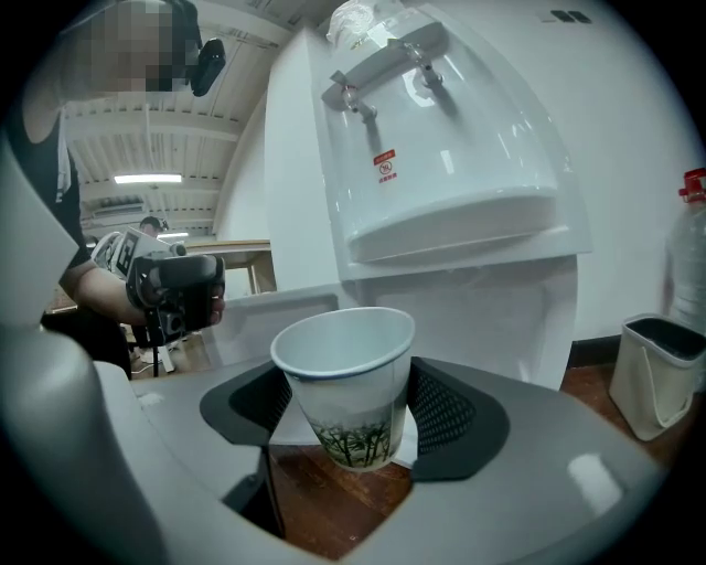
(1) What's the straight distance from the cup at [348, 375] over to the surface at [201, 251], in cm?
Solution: 130.6 cm
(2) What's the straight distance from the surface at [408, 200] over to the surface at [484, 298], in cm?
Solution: 16.7 cm
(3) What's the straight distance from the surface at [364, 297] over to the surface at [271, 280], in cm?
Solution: 154.6 cm
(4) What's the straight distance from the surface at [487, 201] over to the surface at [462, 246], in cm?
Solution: 5.1 cm
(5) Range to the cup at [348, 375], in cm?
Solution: 5.1 cm
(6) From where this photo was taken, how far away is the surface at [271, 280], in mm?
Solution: 1592 mm
